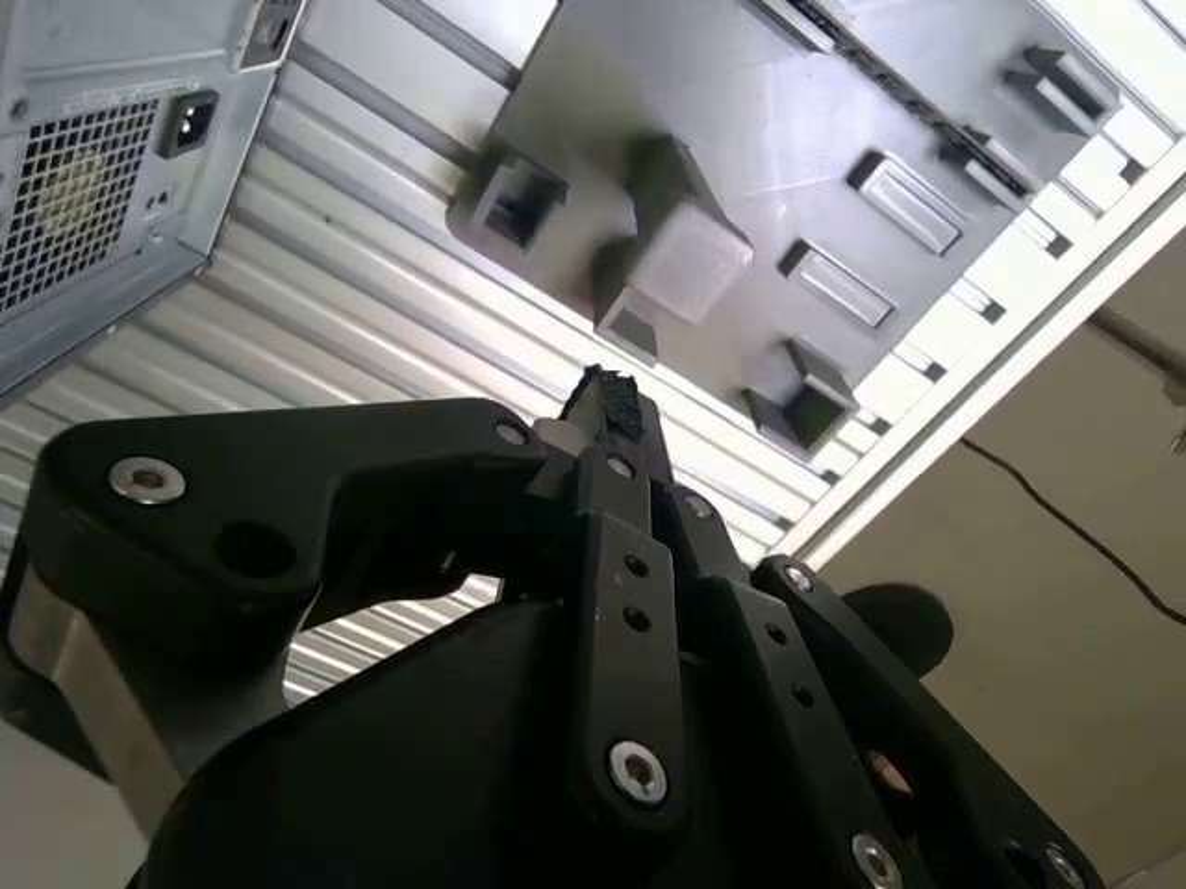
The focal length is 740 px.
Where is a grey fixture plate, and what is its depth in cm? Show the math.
Pixel: (855, 208)
Opposite edges: (531, 62), (920, 316)
Apparent span = sqrt((920 - 531)^2 + (316 - 62)^2) = 465 px
True span ≈ 21.4 cm
Distance = focal length * true span / apparent span = 740 * 21.4 / 465 = 34.1 cm
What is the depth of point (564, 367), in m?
0.379
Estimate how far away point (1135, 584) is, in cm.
152.4
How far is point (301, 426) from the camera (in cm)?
8.7
